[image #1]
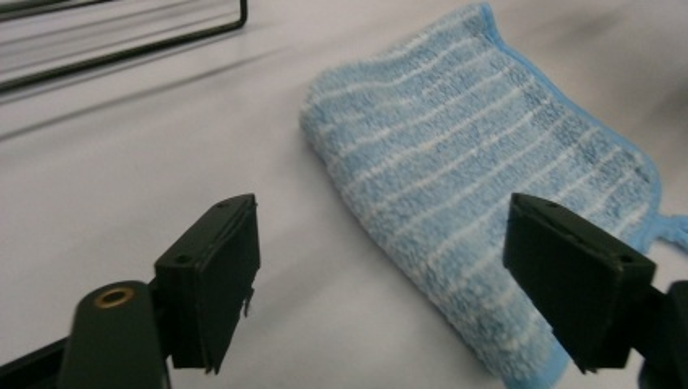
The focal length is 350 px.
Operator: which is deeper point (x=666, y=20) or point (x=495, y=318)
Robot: Point (x=666, y=20)
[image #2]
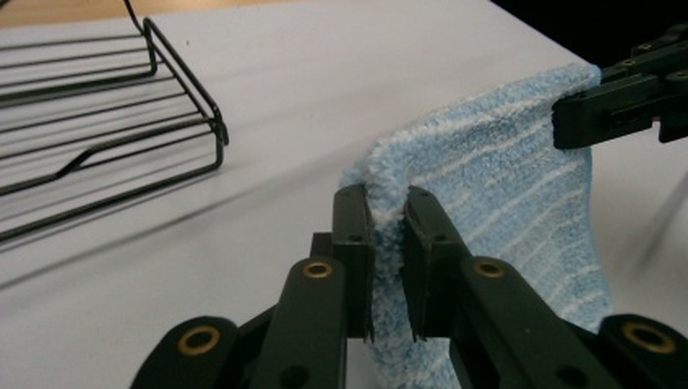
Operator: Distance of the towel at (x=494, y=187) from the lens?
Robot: 13.1 cm
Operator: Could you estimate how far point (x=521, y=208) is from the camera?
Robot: 14.0 cm
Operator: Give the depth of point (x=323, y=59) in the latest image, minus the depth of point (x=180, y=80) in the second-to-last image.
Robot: 15.4 cm
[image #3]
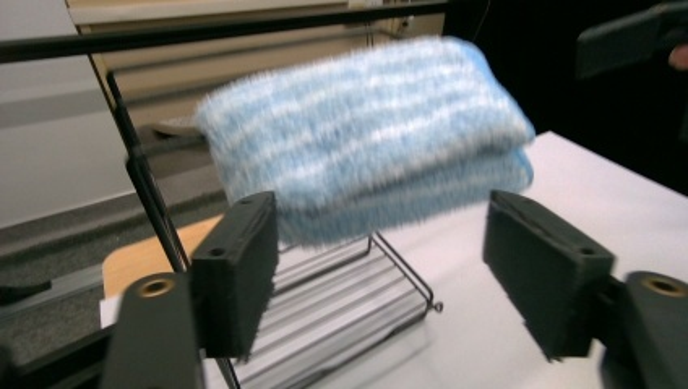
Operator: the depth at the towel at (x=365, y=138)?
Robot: 13.7 cm
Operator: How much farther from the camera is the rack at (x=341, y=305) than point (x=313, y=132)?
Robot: 24.9 cm
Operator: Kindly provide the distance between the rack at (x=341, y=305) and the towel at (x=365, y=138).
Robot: 28.7 cm
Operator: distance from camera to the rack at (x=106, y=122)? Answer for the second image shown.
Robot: 22.7 cm
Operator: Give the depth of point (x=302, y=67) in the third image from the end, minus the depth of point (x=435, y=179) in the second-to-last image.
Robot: 8.7 cm
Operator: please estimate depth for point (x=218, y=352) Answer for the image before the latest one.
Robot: 5.5 cm
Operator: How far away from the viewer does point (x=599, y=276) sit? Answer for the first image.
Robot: 6.5 cm
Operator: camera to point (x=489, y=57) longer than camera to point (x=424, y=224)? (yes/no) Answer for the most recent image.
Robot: Yes
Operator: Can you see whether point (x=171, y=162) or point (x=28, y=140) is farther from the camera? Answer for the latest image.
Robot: Point (x=171, y=162)
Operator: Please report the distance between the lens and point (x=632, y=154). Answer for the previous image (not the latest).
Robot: 34.7 cm
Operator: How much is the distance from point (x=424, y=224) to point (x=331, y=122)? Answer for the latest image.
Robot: 37.8 cm
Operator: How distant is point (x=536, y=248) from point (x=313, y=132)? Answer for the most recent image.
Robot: 8.8 cm
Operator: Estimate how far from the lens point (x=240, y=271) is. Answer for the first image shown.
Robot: 8.5 cm
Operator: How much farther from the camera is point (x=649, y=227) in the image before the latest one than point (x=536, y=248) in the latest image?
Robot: 20.5 cm
